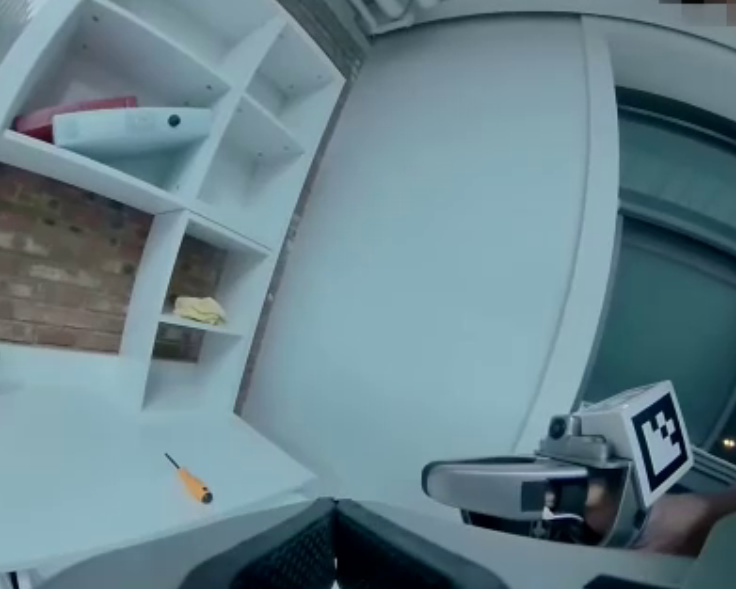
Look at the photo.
- More than 150 centimeters between the camera and the surface at (437, 194)?
(A) No
(B) Yes
- (A)
- Need depth of the surface at (187, 443) from the camera.
(A) 49.9 centimeters
(B) 24.0 centimeters
- (A)
- Answer this for the image: the surface at (192, 377) closer to the camera than the surface at (379, 159)?
(A) Yes
(B) No
- (A)
- camera to the surface at (332, 185) longer than camera to the surface at (217, 251)?
(A) Yes
(B) No
- (A)
- For this image, determine the depth of the surface at (458, 557).
(A) 10.2 centimeters
(B) 4.9 centimeters
- (B)
